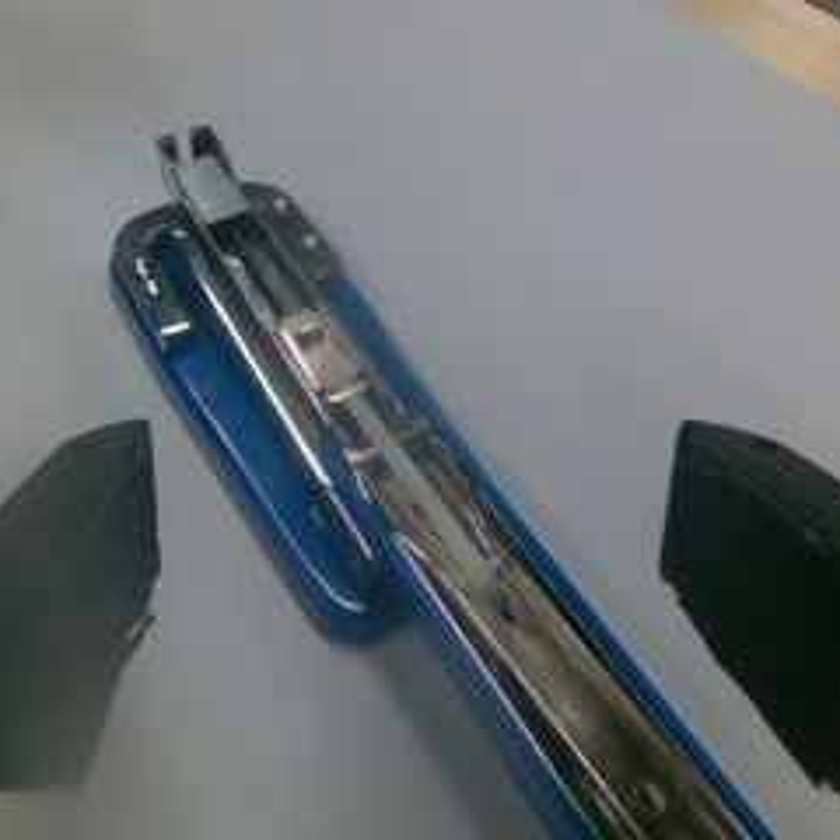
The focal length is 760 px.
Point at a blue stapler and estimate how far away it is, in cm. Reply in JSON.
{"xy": [400, 540], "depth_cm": 14.0}
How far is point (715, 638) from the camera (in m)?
0.086
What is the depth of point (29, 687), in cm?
6.5
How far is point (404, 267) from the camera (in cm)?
22.5
